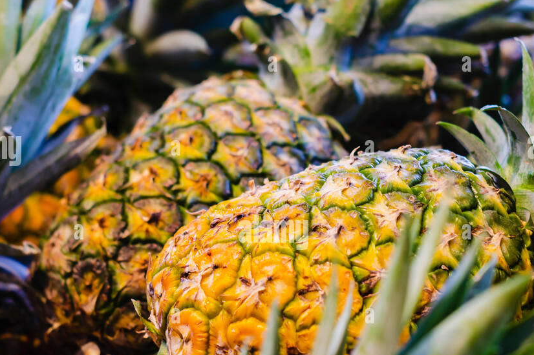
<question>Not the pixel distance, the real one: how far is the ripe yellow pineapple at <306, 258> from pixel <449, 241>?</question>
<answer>about 0.061 meters</answer>
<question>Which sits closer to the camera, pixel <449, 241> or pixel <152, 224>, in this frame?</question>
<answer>pixel <449, 241></answer>
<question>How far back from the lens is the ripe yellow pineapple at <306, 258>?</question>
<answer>about 0.284 meters</answer>
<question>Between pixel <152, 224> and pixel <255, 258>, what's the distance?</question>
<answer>about 0.115 meters</answer>
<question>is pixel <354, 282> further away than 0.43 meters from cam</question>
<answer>no</answer>
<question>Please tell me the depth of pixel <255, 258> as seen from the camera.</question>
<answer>about 0.289 meters</answer>
